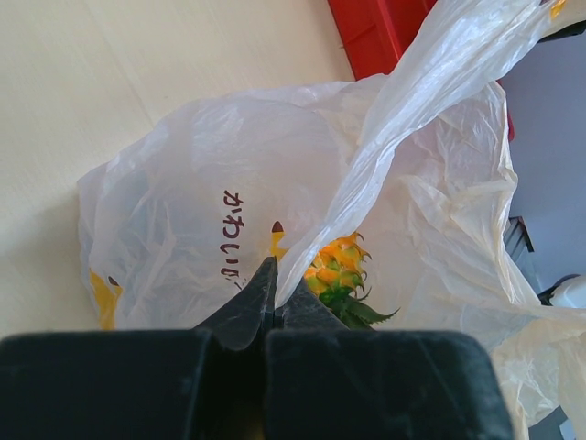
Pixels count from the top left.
The horizontal offset in the image from the tool tip to the green crown located at (350, 307) is 5 cm to the right.
Ignoring sideways offset, the green crown located at (350, 307) is ahead of the fingertips along the tool axis by 4 cm.
